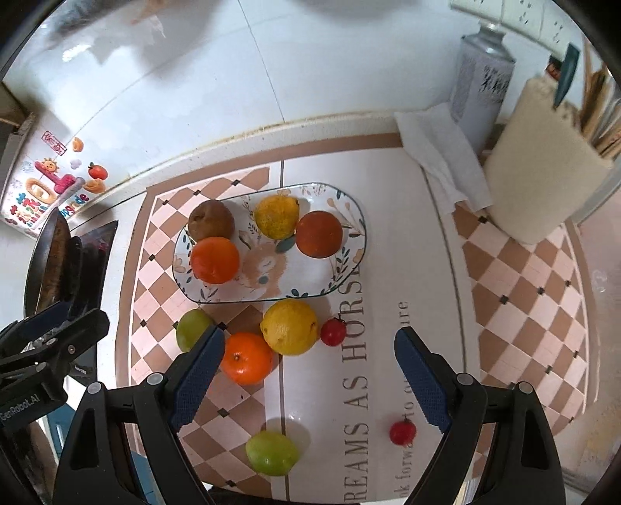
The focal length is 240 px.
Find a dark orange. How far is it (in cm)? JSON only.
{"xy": [214, 258], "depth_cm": 27.5}
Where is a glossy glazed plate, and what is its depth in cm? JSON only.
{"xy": [274, 270], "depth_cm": 30.8}
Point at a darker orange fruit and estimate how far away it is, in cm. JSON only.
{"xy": [247, 362], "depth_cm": 23.5}
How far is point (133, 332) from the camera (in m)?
0.33
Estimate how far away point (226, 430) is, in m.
0.25
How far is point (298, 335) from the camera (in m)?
0.23
